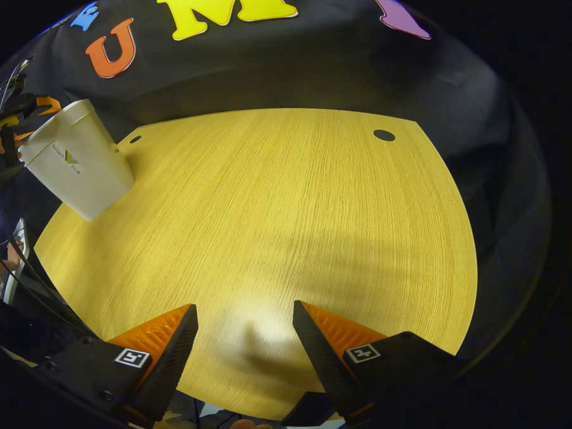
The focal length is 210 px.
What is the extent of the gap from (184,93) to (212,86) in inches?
4.21

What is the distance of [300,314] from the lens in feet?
0.452

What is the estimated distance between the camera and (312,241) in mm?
287

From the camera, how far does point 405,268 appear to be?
0.819 ft

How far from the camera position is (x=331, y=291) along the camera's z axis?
0.799 ft

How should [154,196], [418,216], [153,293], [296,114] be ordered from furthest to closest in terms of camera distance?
[296,114]
[154,196]
[418,216]
[153,293]

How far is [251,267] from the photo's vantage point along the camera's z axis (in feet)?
0.885

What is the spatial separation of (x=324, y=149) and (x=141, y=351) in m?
0.445

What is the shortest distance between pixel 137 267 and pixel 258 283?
0.701ft

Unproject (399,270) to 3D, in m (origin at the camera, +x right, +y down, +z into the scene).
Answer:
(0.165, 0.087, 0.250)

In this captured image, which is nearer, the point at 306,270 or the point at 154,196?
the point at 306,270

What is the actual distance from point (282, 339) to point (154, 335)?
6.88 inches

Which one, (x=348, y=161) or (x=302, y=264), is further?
(x=348, y=161)

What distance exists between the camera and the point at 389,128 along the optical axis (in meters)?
0.453

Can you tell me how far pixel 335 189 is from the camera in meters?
0.341

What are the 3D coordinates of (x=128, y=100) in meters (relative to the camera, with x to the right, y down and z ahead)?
(-0.546, -0.491, 0.471)

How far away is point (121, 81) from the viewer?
15.19 inches
